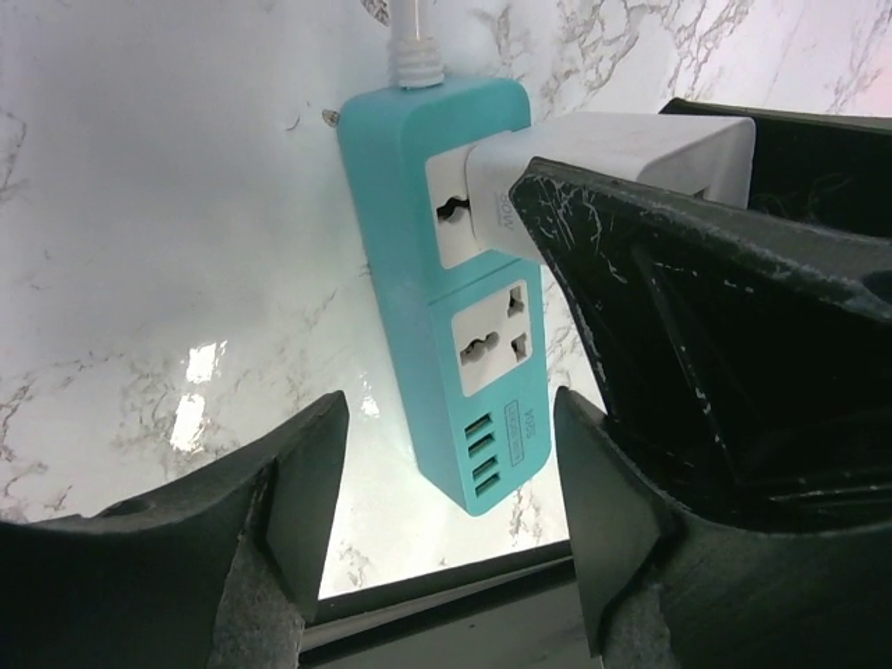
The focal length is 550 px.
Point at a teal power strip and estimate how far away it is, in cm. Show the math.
Pixel: (481, 442)
Opposite edges: (378, 302), (541, 291)
Span in pixels = √((541 - 378)² + (302 - 291)²) = 163 px
Physical span ≈ 5.7 cm
Distance = focal length · physical span / span in pixels = 550 · 5.7 / 163 = 19.2 cm
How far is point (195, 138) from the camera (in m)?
0.139
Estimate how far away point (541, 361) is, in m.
0.210
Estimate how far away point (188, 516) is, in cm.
6.8
